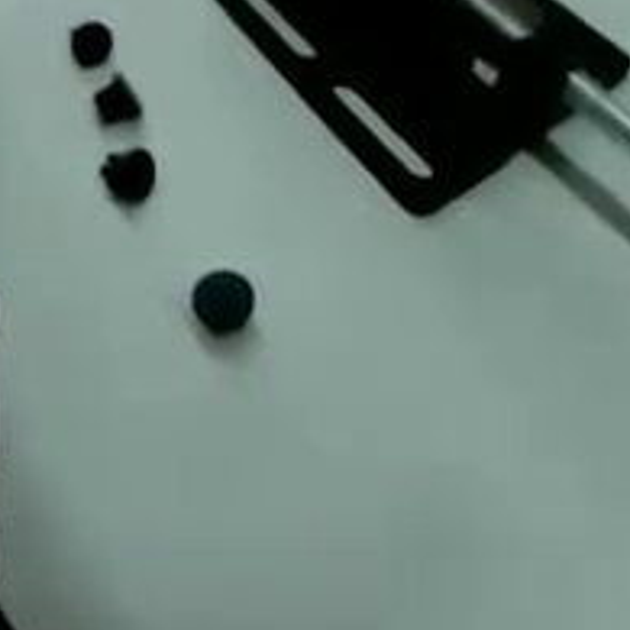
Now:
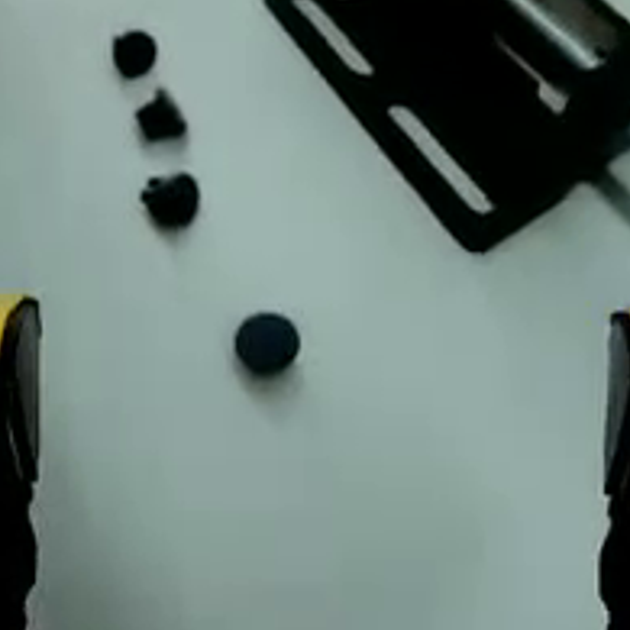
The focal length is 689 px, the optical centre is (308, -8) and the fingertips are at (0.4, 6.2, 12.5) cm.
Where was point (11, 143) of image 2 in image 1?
out of view
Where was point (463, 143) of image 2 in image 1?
[404, 116]
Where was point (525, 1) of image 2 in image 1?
out of view
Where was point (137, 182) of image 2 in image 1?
[96, 159]
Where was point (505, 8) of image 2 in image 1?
out of view
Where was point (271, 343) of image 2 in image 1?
[227, 300]
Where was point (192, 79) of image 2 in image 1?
[146, 65]
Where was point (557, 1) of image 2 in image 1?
out of view
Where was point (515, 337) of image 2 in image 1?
[462, 294]
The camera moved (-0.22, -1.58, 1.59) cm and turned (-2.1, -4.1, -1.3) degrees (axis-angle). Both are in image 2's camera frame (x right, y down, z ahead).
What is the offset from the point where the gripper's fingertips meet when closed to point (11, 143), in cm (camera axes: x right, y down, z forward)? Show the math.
Match in image 1: out of view, so can't triangulate
Estimated depth: about 23.7 cm
Right of the camera: about -11.1 cm
Down from the camera: about 5.7 cm
From the fingertips = (right, down, depth) - fingertips = (-11.1, 5.7, 23.7) - (0.4, 6.2, 12.5) = (-11.5, -0.5, 11.2) cm
Between the fingers? no
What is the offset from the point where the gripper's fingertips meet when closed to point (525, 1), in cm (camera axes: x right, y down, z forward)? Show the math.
Match in image 1: out of view, so can't triangulate
Estimated depth: about 25.3 cm
Right of the camera: about 8.2 cm
Down from the camera: about 0.4 cm
From the fingertips = (right, down, depth) - fingertips = (8.2, 0.4, 25.3) - (0.4, 6.2, 12.5) = (7.8, -5.8, 12.8) cm
Between the fingers? no
